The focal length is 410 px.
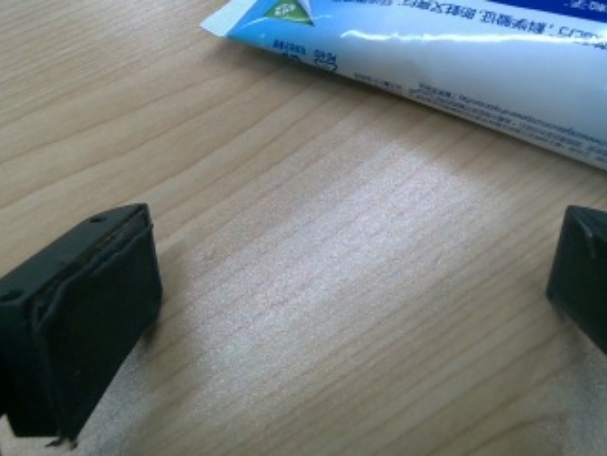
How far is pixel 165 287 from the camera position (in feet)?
0.333

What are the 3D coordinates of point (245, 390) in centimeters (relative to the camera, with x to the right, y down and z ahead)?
(-1.3, 3.6, 9.2)

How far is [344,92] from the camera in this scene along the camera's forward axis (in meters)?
0.123

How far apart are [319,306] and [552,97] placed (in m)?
0.075

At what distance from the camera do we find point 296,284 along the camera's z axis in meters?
0.101

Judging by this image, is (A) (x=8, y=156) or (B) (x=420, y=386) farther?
(A) (x=8, y=156)

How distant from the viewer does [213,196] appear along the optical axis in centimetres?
11.1

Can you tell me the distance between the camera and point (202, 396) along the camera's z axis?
3.62 inches

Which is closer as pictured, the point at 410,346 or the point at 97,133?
the point at 410,346

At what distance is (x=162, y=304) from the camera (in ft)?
0.327

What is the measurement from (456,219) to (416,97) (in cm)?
3.5

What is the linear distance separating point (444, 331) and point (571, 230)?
3.5cm

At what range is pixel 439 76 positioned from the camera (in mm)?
103

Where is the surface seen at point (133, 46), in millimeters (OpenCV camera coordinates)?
(-53, -57, 132)

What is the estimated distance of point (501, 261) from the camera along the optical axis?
0.333 ft

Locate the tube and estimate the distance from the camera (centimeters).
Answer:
(533, 57), 9.3 centimeters

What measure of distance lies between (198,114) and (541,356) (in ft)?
0.361

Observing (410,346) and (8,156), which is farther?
(8,156)
